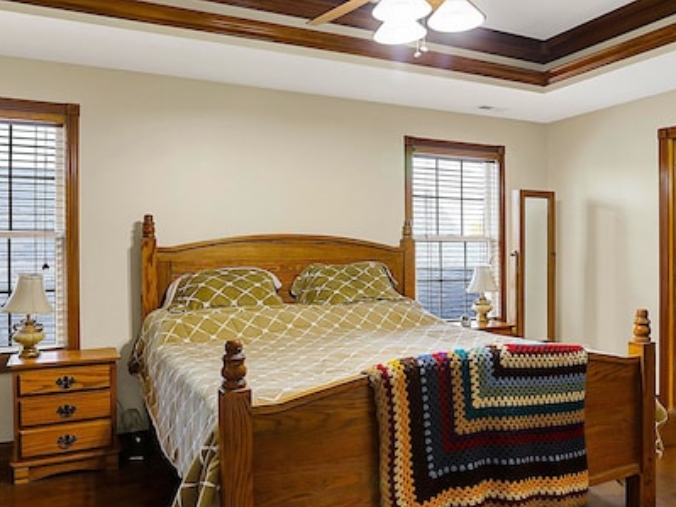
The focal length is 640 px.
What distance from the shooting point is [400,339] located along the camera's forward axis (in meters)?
3.54

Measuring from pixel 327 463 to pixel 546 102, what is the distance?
3.65 metres

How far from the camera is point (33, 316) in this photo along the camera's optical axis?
13.1ft

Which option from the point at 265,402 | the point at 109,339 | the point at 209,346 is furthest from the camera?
the point at 109,339

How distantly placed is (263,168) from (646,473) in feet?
10.0

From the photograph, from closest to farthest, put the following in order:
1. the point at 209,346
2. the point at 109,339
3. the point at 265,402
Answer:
the point at 265,402, the point at 209,346, the point at 109,339

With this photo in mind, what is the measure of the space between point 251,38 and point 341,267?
5.45ft

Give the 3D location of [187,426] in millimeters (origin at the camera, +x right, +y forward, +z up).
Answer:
(-579, 2544, -670)

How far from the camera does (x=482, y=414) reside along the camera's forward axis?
234 centimetres

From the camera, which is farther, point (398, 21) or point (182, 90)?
point (182, 90)

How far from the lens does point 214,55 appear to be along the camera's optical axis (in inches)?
149

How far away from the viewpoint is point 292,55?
12.4ft

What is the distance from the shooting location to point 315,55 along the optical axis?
3.80 m

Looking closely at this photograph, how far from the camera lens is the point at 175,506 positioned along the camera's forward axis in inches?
84.3

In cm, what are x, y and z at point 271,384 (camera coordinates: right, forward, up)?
(-25, 249, -50)

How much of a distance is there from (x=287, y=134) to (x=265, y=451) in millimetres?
2946

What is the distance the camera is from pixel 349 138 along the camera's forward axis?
4.82m

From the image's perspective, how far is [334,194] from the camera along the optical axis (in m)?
4.77

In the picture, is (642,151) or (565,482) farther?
(642,151)

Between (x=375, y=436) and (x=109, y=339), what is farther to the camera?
(x=109, y=339)

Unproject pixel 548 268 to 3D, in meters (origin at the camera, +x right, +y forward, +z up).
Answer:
(1.84, 5.44, -0.13)

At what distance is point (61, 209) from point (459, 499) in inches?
118

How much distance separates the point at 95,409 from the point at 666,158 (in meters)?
4.12
